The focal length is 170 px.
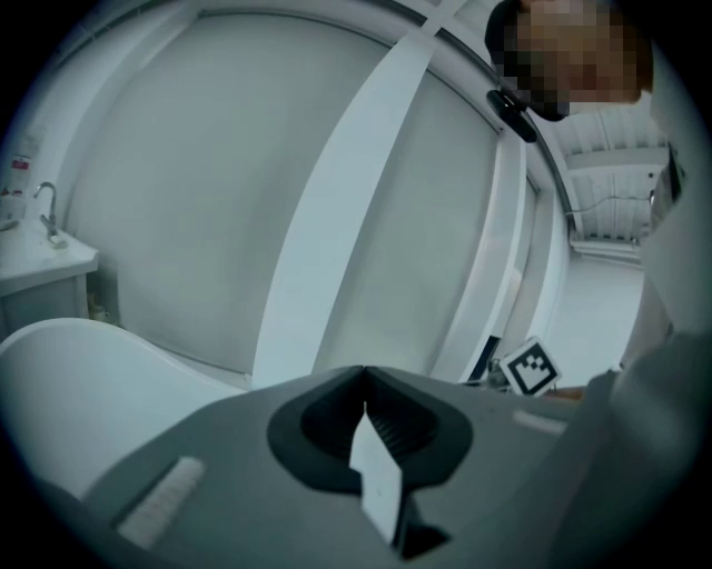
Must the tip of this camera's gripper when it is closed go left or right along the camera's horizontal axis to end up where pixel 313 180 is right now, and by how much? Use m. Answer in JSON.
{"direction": "left", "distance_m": 0.140}

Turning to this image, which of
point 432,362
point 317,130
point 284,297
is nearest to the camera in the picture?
point 284,297

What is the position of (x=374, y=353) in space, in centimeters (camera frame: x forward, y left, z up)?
(82.5, -8.0, -36.1)

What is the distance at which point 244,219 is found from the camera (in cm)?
53.3

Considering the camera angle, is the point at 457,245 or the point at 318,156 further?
the point at 457,245

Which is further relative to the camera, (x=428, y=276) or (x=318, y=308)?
(x=428, y=276)

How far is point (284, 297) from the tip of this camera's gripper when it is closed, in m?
0.427

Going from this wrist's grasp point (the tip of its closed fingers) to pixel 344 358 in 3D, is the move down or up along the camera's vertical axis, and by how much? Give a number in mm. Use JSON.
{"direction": "down", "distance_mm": 309}

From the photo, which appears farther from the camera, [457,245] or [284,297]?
[457,245]

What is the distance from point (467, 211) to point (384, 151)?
2.245 ft

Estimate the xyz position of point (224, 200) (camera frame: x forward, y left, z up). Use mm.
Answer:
(492, 508, 317)

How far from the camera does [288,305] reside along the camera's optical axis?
1.571ft

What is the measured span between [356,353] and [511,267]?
1.028 m

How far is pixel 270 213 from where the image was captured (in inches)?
22.13

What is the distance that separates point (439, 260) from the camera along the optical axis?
84.8 centimetres

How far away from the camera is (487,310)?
82.0 cm

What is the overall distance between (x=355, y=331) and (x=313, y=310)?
31.9 centimetres

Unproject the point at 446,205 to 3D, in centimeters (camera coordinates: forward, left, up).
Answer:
(79.8, -47.6, 43.1)

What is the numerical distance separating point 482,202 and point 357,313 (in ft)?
3.496

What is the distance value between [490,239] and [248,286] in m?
1.346

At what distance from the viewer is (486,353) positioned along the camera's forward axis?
1.361 metres

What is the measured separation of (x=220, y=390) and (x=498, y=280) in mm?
1396

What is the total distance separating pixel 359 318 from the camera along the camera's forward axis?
75.8 cm

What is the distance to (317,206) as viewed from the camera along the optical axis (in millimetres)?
450

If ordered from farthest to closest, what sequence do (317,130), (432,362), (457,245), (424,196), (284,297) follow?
(432,362) > (457,245) > (424,196) > (317,130) > (284,297)

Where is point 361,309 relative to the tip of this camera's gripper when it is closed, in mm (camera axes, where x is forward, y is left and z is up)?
(642, -2, -61)

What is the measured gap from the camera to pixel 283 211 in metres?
0.575
